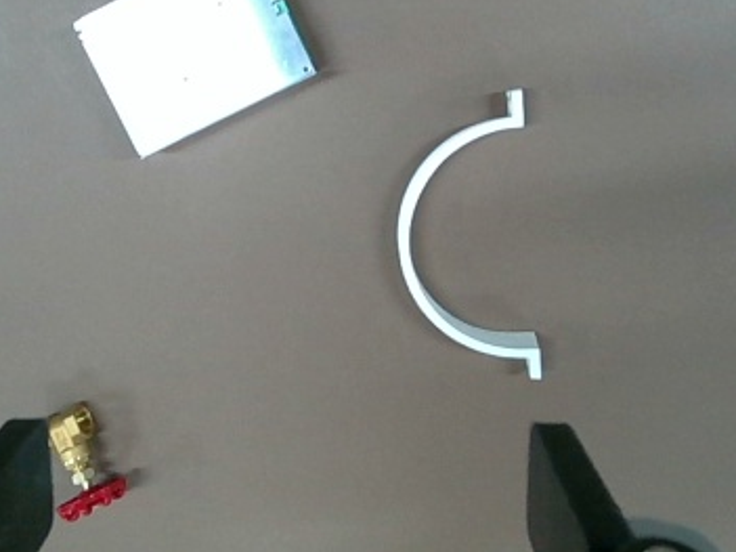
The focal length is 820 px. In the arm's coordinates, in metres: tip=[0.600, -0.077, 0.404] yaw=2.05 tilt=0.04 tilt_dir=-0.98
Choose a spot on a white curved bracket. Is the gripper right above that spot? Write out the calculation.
White curved bracket: at (489, 341)
Going straight down, the gripper lands at: (352, 194)
Offset right in the picture ≈ 0.095 m
Offset up in the picture ≈ -0.102 m
Picture right, in the arm's axes = (cos(yaw), sin(yaw)) = (cos(2.05), sin(2.05)) = (-0.461, 0.887)
Picture up, in the arm's axes = (-sin(yaw), cos(yaw)) = (-0.887, -0.461)
Move = offset right × picture right + offset up × picture up = 0.095 × (-0.461, 0.887) + (-0.102) × (-0.887, -0.461) = (0.047, 0.131) m
New position = tip + move = (0.600, -0.077) + (0.047, 0.131) = (0.647, 0.054) m
Length of the move = √(0.047² + 0.131²) = 0.139 m
Lined up (within 0.02 m)? 0.139 ≥ 0.02, so no
